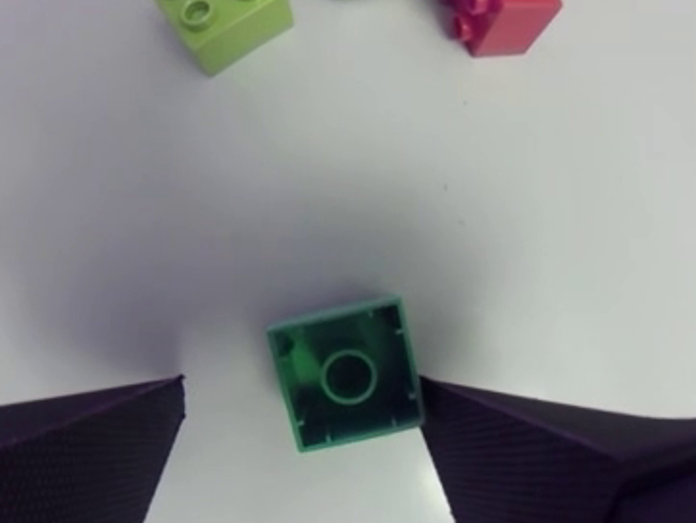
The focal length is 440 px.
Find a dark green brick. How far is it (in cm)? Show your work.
Location: (347, 373)
Edge pixels: (332, 313), (362, 439)
Span in the image = sqrt((362 - 332)^2 + (439 - 313)^2) = 130 px
Real span: about 3.2 cm
Distance from the camera = focal length * real span / span in the image = 440 * 3.2 / 130 = 10.8 cm
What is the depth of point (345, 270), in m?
0.120
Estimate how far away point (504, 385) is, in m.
0.117
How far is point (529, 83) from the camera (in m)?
0.115
